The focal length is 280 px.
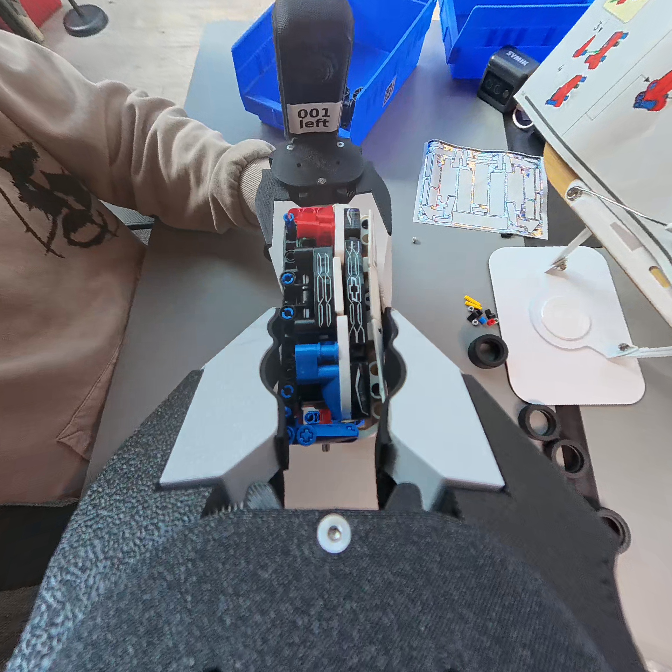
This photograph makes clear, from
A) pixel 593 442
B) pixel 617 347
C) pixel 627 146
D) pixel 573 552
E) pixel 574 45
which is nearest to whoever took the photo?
pixel 573 552

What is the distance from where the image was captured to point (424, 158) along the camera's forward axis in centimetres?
47.2

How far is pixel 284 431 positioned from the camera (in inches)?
2.85

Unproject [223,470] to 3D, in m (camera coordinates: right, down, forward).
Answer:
(-0.025, 0.030, 0.063)

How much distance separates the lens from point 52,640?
0.135ft

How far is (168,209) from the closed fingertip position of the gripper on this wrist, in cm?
36.6

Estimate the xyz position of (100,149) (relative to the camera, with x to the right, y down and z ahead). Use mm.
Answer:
(-273, -215, 326)

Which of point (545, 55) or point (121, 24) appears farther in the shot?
point (121, 24)

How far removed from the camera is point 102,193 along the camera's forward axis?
14.57 inches

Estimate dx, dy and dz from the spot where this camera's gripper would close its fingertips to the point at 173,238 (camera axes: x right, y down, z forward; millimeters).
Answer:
(-254, -138, 287)

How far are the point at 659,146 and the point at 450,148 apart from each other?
321 mm

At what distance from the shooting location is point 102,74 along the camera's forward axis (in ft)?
5.132

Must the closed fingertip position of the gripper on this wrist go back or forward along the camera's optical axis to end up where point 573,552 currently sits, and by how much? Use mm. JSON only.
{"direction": "back", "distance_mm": 102}

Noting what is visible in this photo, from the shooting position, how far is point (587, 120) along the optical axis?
0.235 metres

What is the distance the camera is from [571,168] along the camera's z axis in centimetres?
26.4

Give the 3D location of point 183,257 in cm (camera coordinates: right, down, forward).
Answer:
(-23.3, -12.1, 43.1)

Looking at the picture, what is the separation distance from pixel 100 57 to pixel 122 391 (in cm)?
231.2

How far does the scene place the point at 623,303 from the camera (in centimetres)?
39.1

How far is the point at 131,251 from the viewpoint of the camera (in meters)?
0.421

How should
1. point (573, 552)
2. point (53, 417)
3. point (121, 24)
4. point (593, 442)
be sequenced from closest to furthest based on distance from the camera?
point (573, 552), point (53, 417), point (593, 442), point (121, 24)

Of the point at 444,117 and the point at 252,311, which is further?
the point at 444,117

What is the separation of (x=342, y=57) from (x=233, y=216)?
0.212 metres

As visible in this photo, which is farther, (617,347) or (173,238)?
(173,238)

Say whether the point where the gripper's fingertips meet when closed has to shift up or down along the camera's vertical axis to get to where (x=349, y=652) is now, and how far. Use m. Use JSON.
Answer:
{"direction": "down", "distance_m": 0.057}

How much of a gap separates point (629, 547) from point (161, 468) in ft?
1.591

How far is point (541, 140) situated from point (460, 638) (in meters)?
0.668

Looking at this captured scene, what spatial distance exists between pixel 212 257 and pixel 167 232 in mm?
88
